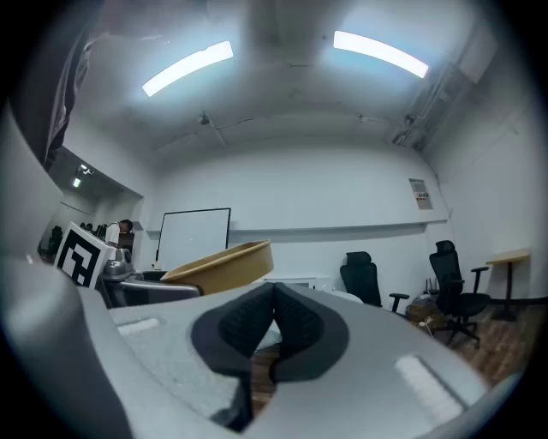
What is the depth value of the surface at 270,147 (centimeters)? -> That's 194.9 cm.
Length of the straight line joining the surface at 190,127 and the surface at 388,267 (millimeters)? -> Close to 3731 mm.
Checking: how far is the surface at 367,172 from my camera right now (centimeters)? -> Roughly 160.8 cm from the viewpoint.
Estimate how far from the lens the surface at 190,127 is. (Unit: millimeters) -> Somewhere near 1723 mm.
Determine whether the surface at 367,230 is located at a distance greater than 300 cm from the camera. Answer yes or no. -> No.
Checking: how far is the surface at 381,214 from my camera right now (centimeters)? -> Estimated at 141.7 cm.
